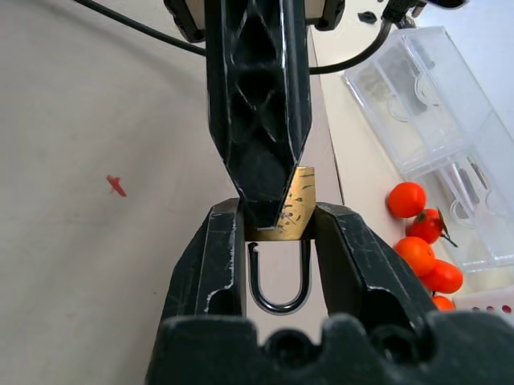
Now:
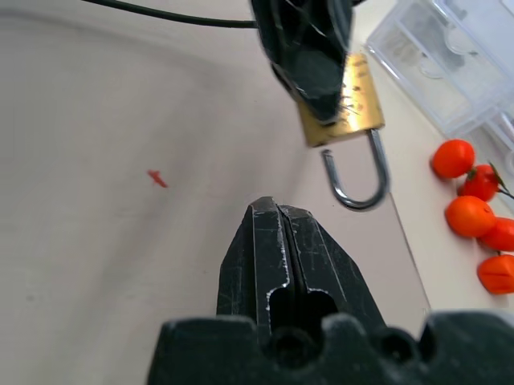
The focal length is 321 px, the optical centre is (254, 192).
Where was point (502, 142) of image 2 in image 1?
[449, 189]
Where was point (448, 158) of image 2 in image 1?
[402, 199]
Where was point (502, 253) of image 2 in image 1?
[436, 293]
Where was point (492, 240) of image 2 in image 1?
[430, 280]
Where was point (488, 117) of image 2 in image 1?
[441, 165]
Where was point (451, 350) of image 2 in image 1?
on the gripper
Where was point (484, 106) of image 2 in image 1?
[439, 154]
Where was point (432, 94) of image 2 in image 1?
[396, 134]
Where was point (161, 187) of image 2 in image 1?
[120, 195]
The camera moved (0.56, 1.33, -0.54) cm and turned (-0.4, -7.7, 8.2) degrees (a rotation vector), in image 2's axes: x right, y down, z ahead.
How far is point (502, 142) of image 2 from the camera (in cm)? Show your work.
Same point in image 1: (449, 189)
Lens distortion: small
With the camera's turn undone = (449, 189) rotated by (0.4, 7.7, -8.2) degrees = (511, 153)
Shift in y = 153 - 142 = 11 px
Pixels from centre = 153 - 192 = -39 px
Depth = (focal length × move down - pixels from centre × move ahead) / shift = (321 × 1.33 - (-39) × (-0.54)) / 11 = (426.93 - 21.06) / 11 = 405.87 / 11 = 36.9 cm
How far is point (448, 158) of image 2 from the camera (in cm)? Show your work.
Same point in image 1: (402, 199)
Lens distortion: small
With the camera's turn undone = (402, 199) rotated by (0.4, 7.7, -8.2) degrees = (457, 171)
Shift in y = 171 - 158 = 13 px
Pixels from centre = 171 - 192 = -21 px
Depth = (focal length × move down - pixels from centre × move ahead) / shift = (321 × 1.33 - (-21) × (-0.54)) / 13 = (426.93 - 11.34) / 13 = 415.59 / 13 = 32.0 cm
